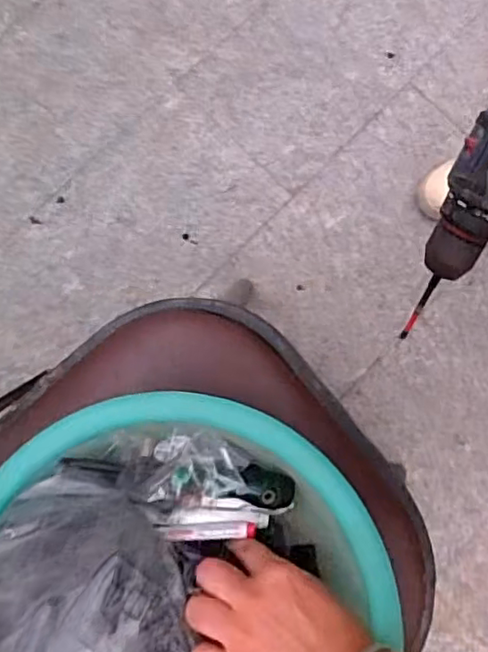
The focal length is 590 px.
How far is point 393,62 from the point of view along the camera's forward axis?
0.983 meters

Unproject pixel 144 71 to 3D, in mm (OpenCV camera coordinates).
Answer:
(-181, -466, 1032)

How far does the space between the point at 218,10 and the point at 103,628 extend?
3.197 ft

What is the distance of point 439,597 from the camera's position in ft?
3.149

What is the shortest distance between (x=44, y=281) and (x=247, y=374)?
593 millimetres

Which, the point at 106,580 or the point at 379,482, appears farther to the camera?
the point at 379,482

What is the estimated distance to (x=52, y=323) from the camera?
1.028 meters

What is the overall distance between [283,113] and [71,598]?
814mm

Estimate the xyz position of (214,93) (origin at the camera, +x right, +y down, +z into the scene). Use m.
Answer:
(-0.053, -0.419, 1.010)

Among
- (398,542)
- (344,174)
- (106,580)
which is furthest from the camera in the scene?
(344,174)

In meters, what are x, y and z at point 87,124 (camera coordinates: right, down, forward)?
(-0.276, -0.362, 1.028)

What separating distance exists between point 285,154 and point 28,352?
1.784 feet

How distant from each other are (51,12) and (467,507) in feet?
3.702

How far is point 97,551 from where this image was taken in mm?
427

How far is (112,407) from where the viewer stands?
448mm

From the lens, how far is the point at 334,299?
985 mm

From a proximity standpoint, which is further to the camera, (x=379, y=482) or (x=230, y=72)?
(x=230, y=72)

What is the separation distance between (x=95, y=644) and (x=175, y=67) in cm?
90.3

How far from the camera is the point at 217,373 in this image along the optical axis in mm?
563

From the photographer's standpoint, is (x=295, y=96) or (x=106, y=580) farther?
(x=295, y=96)

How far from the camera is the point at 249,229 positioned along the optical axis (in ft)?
3.264

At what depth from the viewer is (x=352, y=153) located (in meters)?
0.986

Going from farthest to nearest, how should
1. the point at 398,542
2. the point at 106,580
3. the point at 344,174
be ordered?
the point at 344,174, the point at 398,542, the point at 106,580
